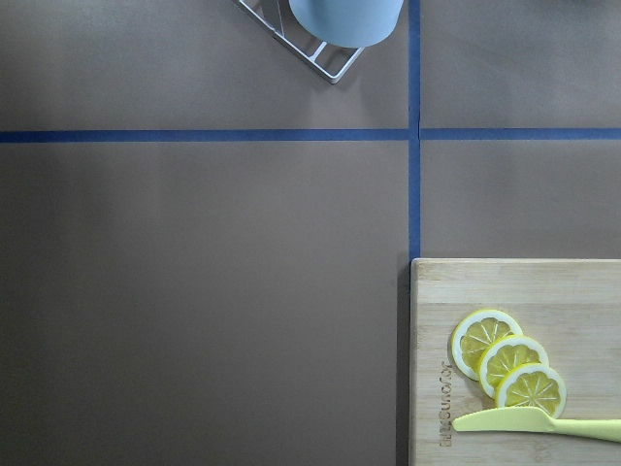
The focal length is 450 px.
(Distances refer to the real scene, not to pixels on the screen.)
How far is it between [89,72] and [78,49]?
2.2 cm

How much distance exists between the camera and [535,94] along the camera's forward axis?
385mm

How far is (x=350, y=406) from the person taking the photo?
1.262ft

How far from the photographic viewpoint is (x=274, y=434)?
0.385 meters

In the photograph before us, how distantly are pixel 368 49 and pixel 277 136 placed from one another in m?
0.107

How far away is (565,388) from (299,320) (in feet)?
0.732

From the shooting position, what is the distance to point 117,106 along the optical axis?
387 mm

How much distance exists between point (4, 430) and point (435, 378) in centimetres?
37.0

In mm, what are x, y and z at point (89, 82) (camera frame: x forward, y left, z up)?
(387, 190, 132)

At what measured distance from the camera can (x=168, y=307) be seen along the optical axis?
386 millimetres

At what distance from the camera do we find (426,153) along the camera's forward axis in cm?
38.5

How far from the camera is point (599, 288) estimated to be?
370 mm

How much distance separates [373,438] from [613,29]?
0.406m

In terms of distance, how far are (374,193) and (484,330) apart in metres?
0.144

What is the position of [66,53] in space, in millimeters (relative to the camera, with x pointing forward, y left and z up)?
(387, 210, 156)

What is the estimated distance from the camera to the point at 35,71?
0.387 meters

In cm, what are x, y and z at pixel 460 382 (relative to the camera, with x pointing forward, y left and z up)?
(37.0, -12.3, -12.0)

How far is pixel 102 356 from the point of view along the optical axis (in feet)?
1.266
